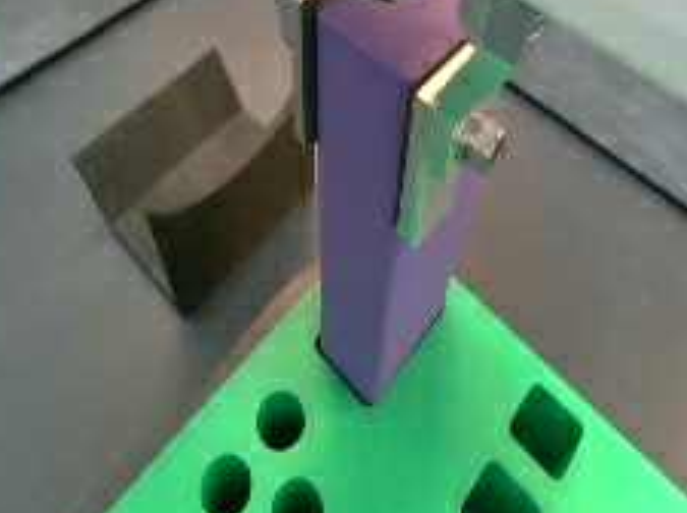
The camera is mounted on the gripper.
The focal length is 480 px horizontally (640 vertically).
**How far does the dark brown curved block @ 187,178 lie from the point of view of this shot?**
0.339 m

